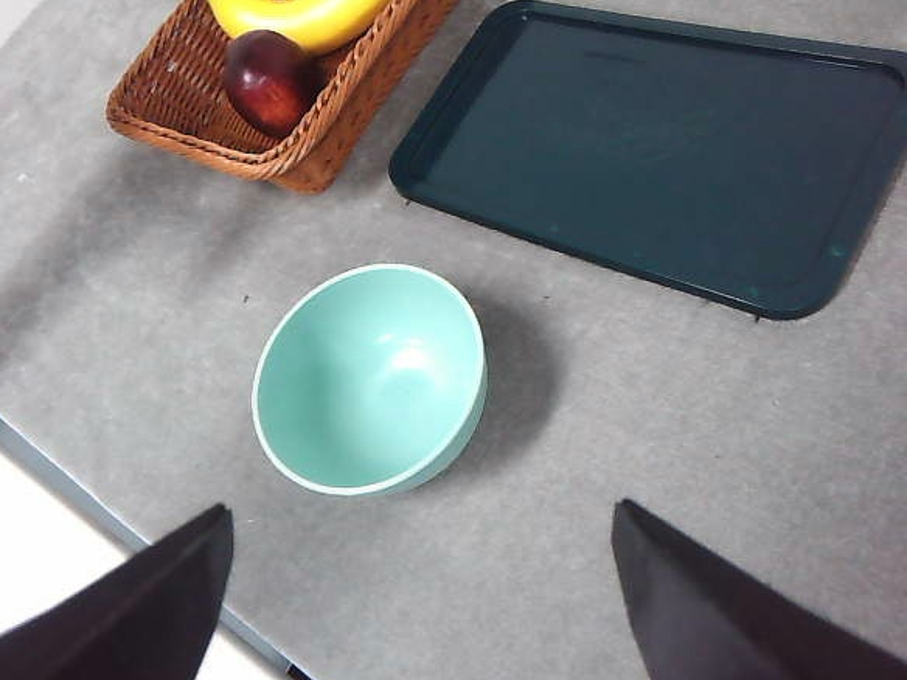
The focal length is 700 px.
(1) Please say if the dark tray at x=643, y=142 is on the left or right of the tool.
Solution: right
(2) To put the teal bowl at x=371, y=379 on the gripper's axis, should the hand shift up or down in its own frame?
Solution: down
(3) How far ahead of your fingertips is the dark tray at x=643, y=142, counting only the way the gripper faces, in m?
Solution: 0.307
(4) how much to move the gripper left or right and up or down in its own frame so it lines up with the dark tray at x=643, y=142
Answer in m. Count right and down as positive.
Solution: (0.124, -0.042)
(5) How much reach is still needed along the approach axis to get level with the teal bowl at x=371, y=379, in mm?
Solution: 249
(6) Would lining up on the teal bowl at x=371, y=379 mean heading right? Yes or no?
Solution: No
